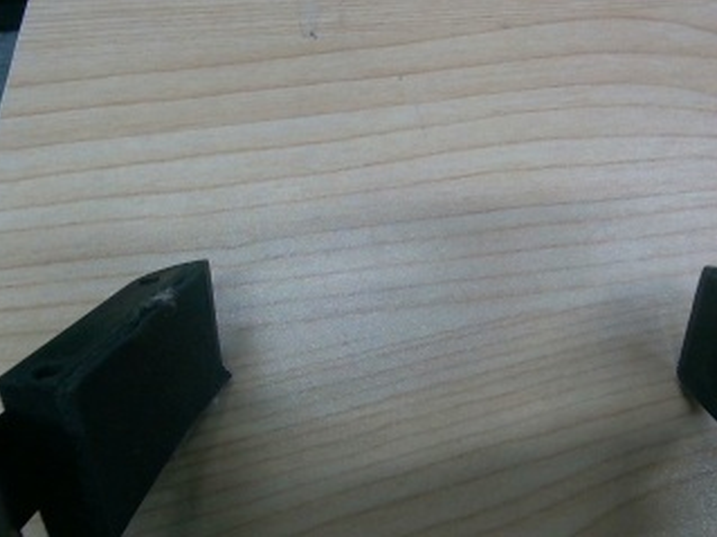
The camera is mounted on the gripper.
### what depth is the spot at [405, 466] at
9.5 centimeters

### what depth is the spot at [466, 68] at
13.3 centimeters

### The spot at [569, 479] is how far from the camera?
9.0 centimeters

### The spot at [511, 140] — depth?
12.2 centimeters

